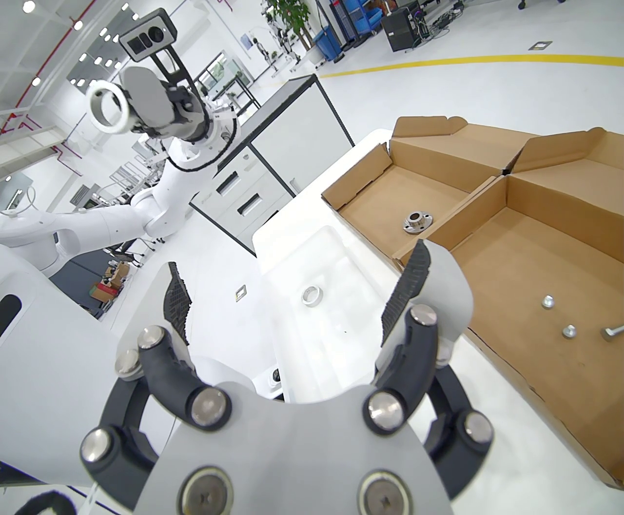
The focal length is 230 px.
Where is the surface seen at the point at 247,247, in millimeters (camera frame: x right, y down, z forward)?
(-257, -15, 1185)

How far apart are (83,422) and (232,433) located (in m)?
0.39

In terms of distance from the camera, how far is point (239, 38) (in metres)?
4.48

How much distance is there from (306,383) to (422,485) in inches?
16.18

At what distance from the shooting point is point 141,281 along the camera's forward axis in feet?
12.77

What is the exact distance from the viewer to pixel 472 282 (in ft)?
1.13

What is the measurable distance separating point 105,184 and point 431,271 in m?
6.91

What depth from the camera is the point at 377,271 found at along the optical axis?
1.503ft

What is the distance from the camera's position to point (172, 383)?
0.06 meters

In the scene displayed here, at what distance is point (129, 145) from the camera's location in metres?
5.02

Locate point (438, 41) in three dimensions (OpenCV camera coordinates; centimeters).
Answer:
(162.3, -238.9, 244.1)

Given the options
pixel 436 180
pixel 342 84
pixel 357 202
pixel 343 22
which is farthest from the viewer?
pixel 343 22

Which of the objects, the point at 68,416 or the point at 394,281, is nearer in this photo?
the point at 68,416

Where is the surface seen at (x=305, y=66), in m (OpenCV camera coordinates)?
(0.178, -3.799, 4.658)

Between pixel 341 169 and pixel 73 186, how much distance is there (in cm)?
675.3

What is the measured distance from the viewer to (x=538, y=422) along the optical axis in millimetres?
220

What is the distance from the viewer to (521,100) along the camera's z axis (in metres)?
1.32

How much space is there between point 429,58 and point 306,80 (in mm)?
2474

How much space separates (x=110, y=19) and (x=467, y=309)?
658.4 cm

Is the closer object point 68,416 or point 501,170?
point 68,416

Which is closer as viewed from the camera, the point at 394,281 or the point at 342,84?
the point at 394,281

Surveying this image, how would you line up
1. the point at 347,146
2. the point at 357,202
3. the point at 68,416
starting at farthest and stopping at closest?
the point at 347,146 > the point at 357,202 > the point at 68,416

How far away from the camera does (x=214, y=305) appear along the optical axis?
2.12 metres
